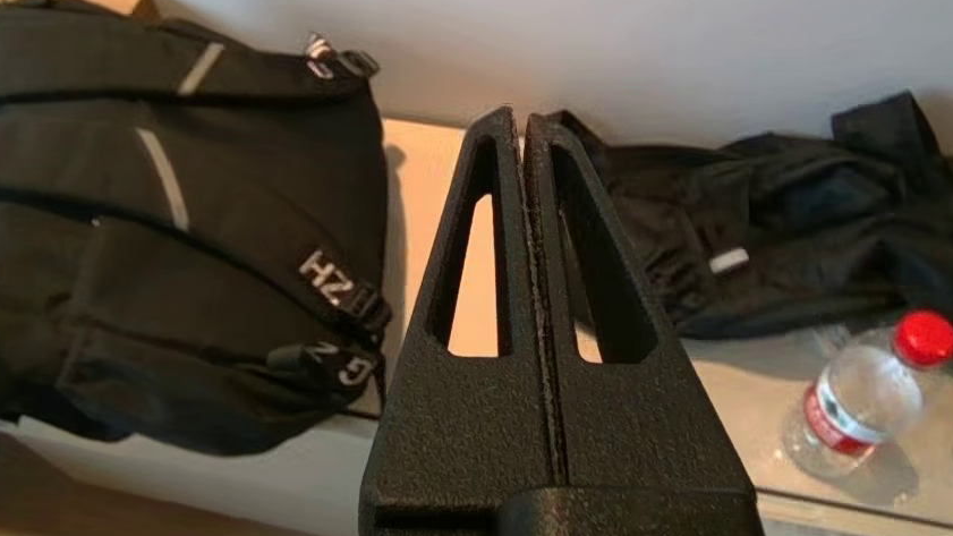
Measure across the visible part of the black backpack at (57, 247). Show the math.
Real span ≈ 32.7 cm
Opposite edges: (35, 418), (89, 2)
Span in the image = √((89 - 35)² + (418 - 2)²) = 419 px
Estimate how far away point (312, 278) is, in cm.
51.1
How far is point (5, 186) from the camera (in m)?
0.468
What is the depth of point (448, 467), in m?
0.072
